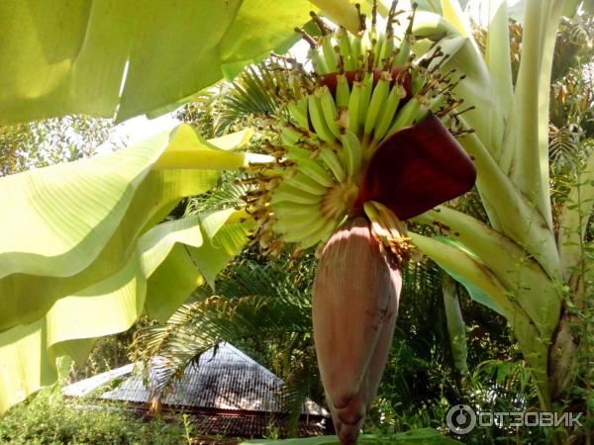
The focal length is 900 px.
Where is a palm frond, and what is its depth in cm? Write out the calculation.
Pixel: (253, 95)
Opposite edges: (215, 126), (285, 69)
Size in pixels = √((285 - 215)² + (126 - 69)²) = 90 px
Physical size ≈ 50.0 cm
Distance = focal length × physical size / size in pixels = 900 × 50.0 / 90 = 500.0 cm
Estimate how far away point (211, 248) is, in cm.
306.7
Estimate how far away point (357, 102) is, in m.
2.442
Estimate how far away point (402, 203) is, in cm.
243.4
